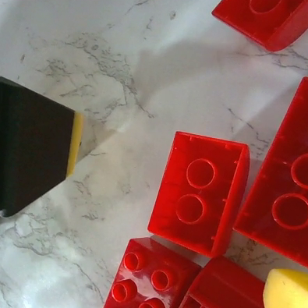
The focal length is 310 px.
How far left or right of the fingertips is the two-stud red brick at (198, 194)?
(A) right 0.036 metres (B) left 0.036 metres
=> A
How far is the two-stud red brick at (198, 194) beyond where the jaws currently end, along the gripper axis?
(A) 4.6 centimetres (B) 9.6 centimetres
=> A
